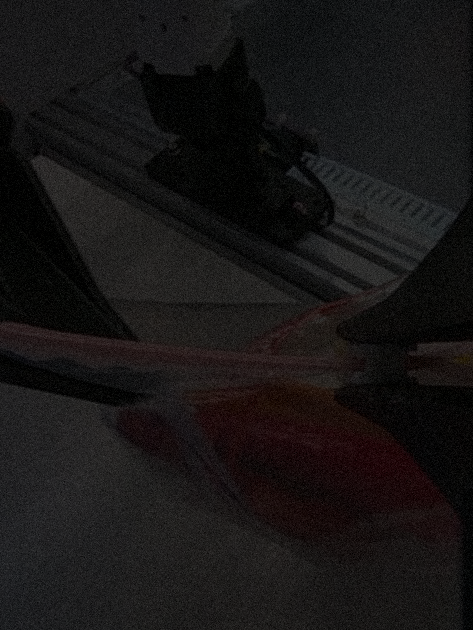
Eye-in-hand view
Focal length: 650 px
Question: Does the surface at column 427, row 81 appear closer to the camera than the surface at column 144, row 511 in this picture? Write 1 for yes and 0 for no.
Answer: 0

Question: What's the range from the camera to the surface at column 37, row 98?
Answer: Around 797 millimeters.

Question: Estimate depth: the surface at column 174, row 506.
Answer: Around 436 millimeters.

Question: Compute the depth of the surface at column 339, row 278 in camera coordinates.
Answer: Around 541 millimeters.

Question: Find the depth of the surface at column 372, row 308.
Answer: Around 122 millimeters.

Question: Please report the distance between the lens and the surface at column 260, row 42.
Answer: Around 814 millimeters.

